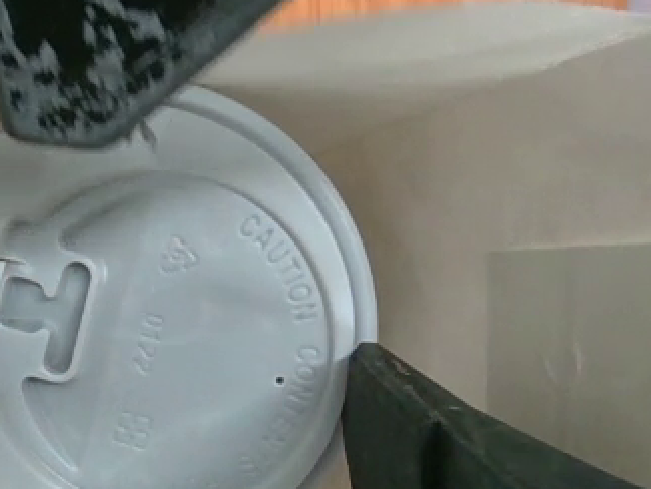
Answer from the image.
Estimate the distance that separates the point at <251, 285> and the point at <61, 133>. Measure in centimeters. Round it. Return JSON.
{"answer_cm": 6}
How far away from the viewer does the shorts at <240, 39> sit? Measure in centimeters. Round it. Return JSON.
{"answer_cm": null}
The point at <25, 9> vs the point at <249, 245>, which is nearer the lens? Return JSON.
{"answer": "point at <25, 9>"}
Point to a lidded cup, then give the depth in centimeters. Return JSON.
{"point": [163, 311], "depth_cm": 14}
